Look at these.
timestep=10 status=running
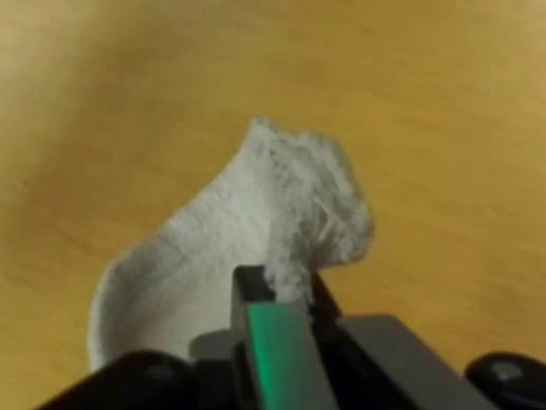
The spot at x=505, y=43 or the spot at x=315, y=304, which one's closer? spot at x=315, y=304
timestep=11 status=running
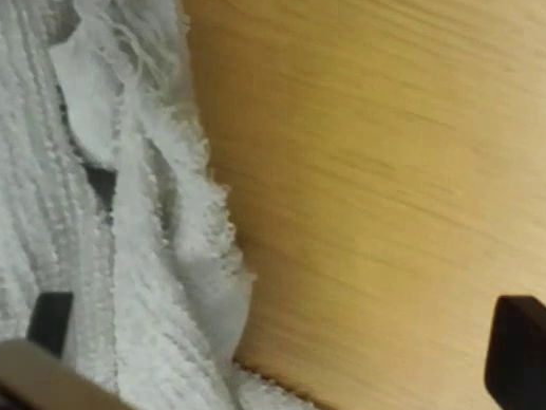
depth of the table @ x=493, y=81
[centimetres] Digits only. 26.2
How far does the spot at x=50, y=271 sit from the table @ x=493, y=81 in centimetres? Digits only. 15.1
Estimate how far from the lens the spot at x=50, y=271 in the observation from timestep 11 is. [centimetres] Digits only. 22.3
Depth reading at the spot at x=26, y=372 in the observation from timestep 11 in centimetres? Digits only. 10.7
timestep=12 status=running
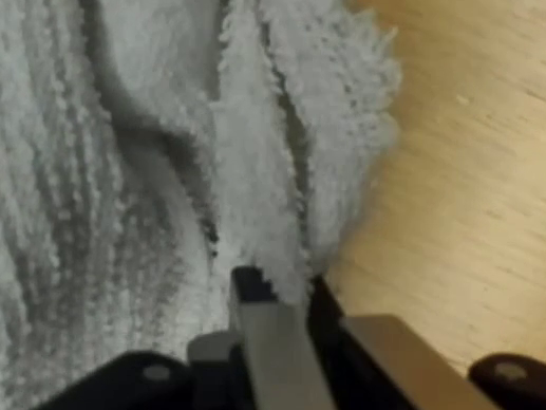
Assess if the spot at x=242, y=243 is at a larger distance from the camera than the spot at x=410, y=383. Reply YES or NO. YES.
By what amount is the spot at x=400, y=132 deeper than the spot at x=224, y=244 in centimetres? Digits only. 3.6
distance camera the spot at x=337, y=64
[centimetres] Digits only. 15.6
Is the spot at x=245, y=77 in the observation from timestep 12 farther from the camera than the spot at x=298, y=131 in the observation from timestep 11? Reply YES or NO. NO.
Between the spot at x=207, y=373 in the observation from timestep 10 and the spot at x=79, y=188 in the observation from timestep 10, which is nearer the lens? spot at x=207, y=373 in the observation from timestep 10
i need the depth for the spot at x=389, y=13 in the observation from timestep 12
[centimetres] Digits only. 18.9
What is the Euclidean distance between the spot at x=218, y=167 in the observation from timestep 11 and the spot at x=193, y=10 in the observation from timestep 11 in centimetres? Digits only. 5.3
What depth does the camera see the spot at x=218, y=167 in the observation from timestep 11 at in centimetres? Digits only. 26.7
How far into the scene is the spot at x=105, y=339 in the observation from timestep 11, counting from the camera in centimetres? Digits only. 23.1
